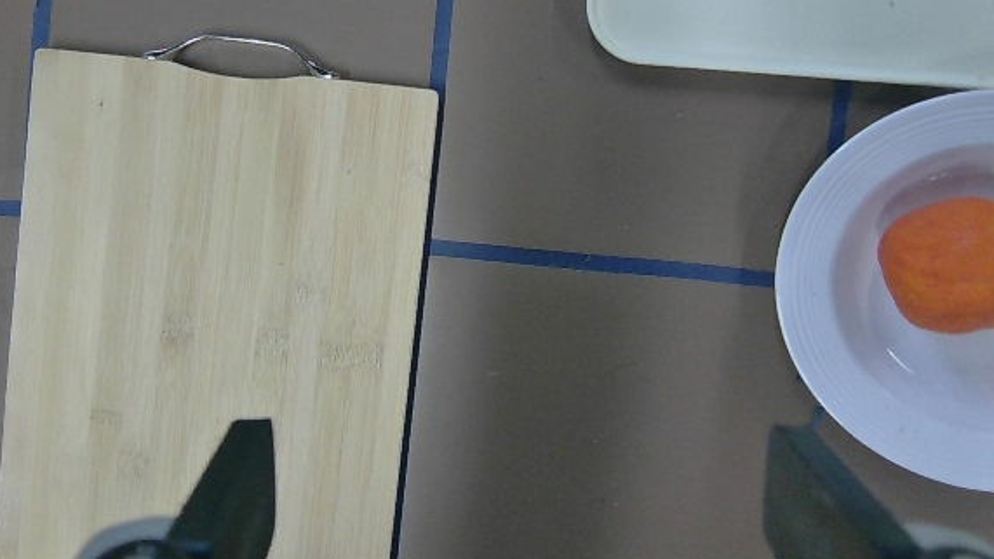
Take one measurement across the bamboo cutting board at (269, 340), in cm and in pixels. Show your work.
True size ≈ 23.8 cm
Edges: (12, 318), (411, 353)
Size in pixels = √((411 - 12)² + (353 - 318)²) = 401 px
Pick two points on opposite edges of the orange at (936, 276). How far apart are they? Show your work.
True size ≈ 7.1 cm
Edges: (936, 204), (936, 330)
Size in pixels = 330 - 204 = 126 px
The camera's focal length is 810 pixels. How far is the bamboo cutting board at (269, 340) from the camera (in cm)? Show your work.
Depth = focal length · true size / size in pixels = 810 · 23.8 / 401 = 48.1 cm
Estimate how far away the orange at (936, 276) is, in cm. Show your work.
Depth = focal length · true size / size in pixels = 810 · 7.1 / 126 = 45.6 cm
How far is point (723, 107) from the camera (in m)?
0.481
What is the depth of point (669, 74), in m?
0.480
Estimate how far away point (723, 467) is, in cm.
49.1
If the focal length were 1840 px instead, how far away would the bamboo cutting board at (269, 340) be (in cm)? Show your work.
Depth = focal length · true size / size in pixels = 1840 · 23.8 / 401 = 109.2 cm
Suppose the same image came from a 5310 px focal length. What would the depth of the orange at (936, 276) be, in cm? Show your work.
Depth = focal length · true size / size in pixels = 5310 · 7.1 / 126 = 299.2 cm
